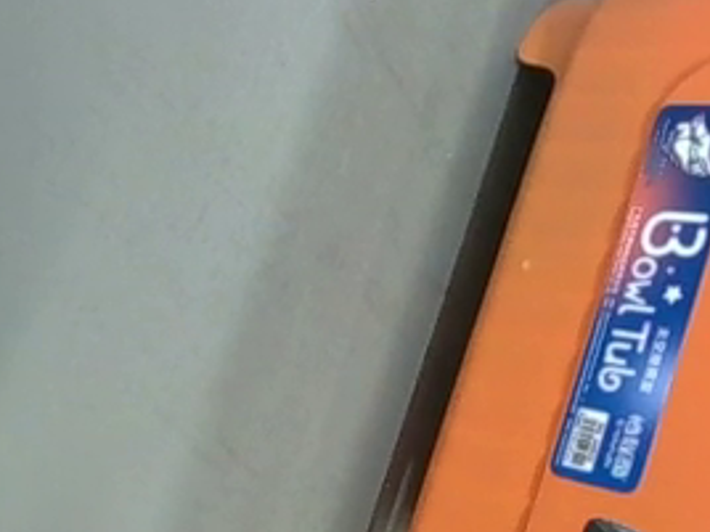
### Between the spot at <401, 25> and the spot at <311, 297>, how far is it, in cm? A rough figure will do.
Approximately 9 cm.

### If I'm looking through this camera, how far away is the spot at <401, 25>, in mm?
Approximately 332 mm.

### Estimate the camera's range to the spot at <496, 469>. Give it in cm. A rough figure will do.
Approximately 32 cm.

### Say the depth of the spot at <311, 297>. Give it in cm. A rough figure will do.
Approximately 31 cm.

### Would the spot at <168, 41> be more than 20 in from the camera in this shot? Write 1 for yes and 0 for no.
0

